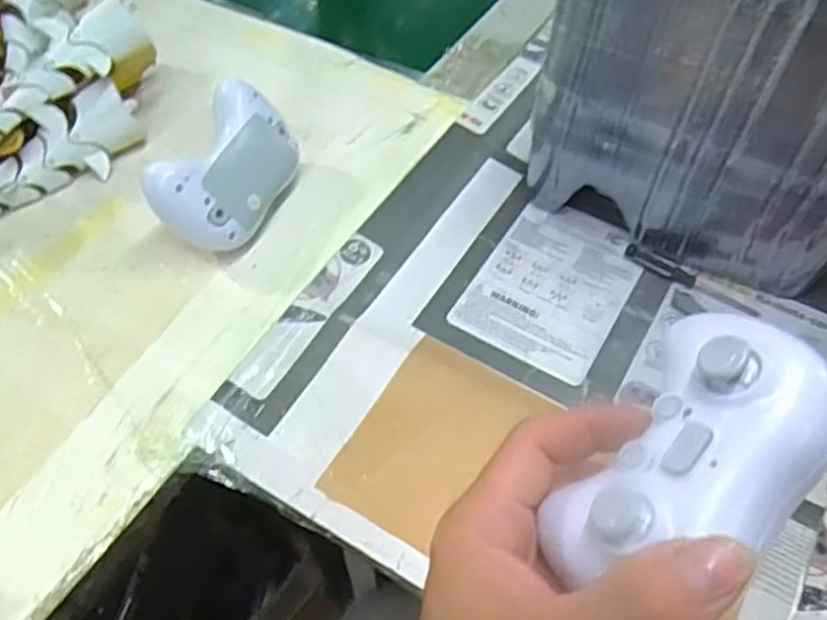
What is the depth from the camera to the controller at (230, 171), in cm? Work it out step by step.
Edge pixels: (276, 109), (170, 229)
Real size parallel to the image plane ~ 10.2 cm
Size in pixels = sqrt((276 - 170)**2 + (229 - 109)**2) = 160 px
Focal length ~ 730 px
Depth = focal length * real size / size in pixels = 730 * 10.2 / 160 = 46.5 cm
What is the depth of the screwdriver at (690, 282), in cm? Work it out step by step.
Edge pixels: (625, 248), (759, 315)
Real size parallel to the image plane ~ 9.4 cm
Size in pixels = sqrt((759 - 625)**2 + (315 - 248)**2) = 150 px
Depth = focal length * real size / size in pixels = 730 * 9.4 / 150 = 45.7 cm
